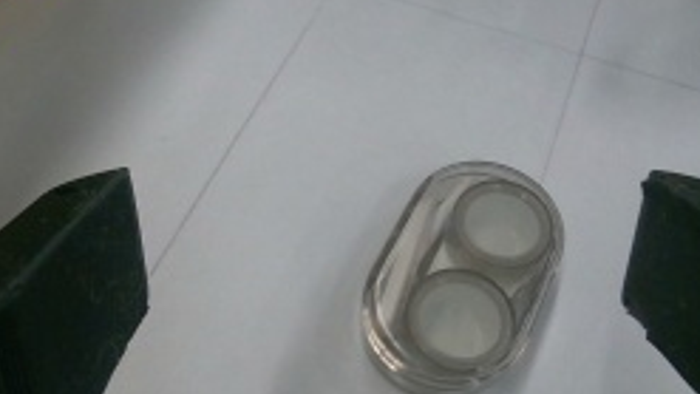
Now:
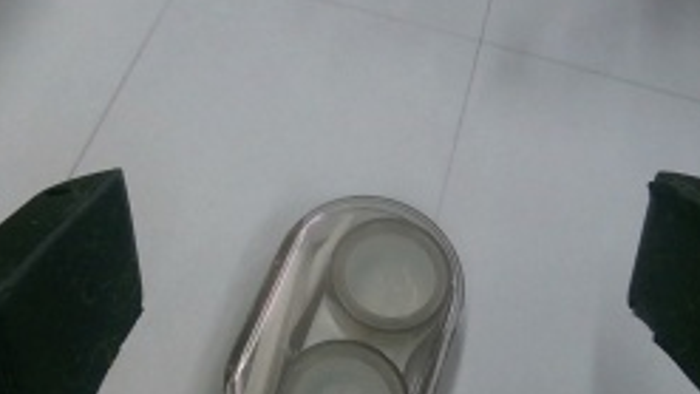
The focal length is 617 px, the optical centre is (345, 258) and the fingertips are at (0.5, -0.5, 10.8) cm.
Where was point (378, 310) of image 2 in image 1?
[491, 250]
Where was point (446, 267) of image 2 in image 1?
[549, 223]
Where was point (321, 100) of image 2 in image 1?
[443, 92]
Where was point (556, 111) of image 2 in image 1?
[649, 115]
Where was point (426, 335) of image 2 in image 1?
[531, 275]
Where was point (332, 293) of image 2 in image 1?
[453, 235]
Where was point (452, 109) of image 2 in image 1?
[555, 105]
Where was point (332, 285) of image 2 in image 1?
[453, 229]
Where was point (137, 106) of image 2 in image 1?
[292, 87]
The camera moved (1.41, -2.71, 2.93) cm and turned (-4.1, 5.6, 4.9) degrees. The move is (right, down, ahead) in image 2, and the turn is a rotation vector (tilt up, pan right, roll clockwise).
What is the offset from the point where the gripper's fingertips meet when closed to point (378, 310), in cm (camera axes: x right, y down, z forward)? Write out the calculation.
In image 1: (491, 250)
Lens distortion: small
Corrected for the turn = (491, 250) rotated by (4.1, -5.6, -4.9) degrees = (426, 197)
Shift in y = 197 - 310 = -113 px
Pixels from centre = 197 - 258 = -61 px
Depth = (focal length * move down - pixels from centre * move ahead) / shift = (617 * (-2.71) - (-61) * 2.93) / (-113) = (-1672.07 - (-178.73)) / (-113) = -1493.34 / (-113) = 13.2 cm
Right of the camera = (x - centre x) * depth / focal length = (378 - 345) * 13.2 / 617 = 0.7 cm
Down from the camera = (y - centre y) * depth / focal length = (310 - 258) * 13.2 / 617 = 1.1 cm
Offset = (right, down, depth) - fingertips = (0.7, 1.1, 13.2) - (0.5, -0.5, 10.8) = (0.2, 1.6, 2.4) cm
Between the fingers? no
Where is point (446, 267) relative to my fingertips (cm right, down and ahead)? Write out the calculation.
In image 1: (549, 223)
Lens distortion: small
Corrected for the turn = (549, 223) rotated by (4.1, -5.6, -4.9) degrees = (480, 166)
Shift in y = 166 - 267 = -101 px
Pixels from centre = 166 - 258 = -92 px
Depth = (focal length * move down - pixels from centre * move ahead) / shift = (617 * (-2.71) - (-92) * 2.93) / (-101) = (-1672.07 - (-269.56)) / (-101) = -1402.51 / (-101) = 13.9 cm
Right of the camera = (x - centre x) * depth / focal length = (446 - 345) * 13.9 / 617 = 2.3 cm
Down from the camera = (y - centre y) * depth / focal length = (267 - 258) * 13.9 / 617 = 0.2 cm
Offset = (right, down, depth) - fingertips = (2.3, 0.2, 13.9) - (0.5, -0.5, 10.8) = (1.8, 0.7, 3.1) cm
Between the fingers? no
